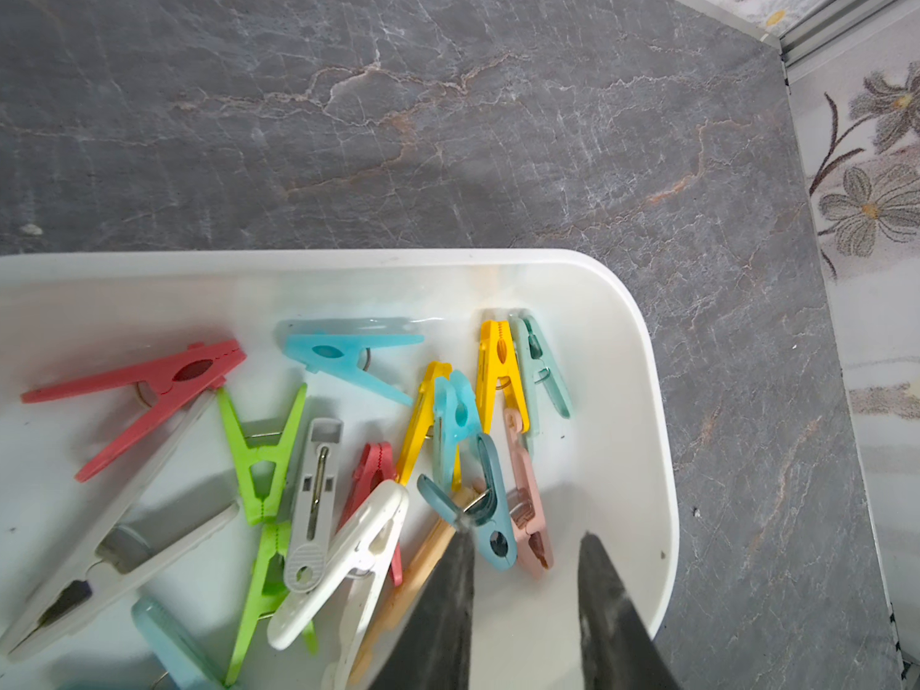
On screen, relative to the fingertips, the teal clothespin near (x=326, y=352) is higher.
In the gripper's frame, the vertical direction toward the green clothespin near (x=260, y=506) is down.
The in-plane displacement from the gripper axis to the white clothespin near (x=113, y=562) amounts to 12.7 cm left and 3.3 cm down.
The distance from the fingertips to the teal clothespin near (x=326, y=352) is 11.1 cm.
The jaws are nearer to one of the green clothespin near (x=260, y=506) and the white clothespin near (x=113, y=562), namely the green clothespin.
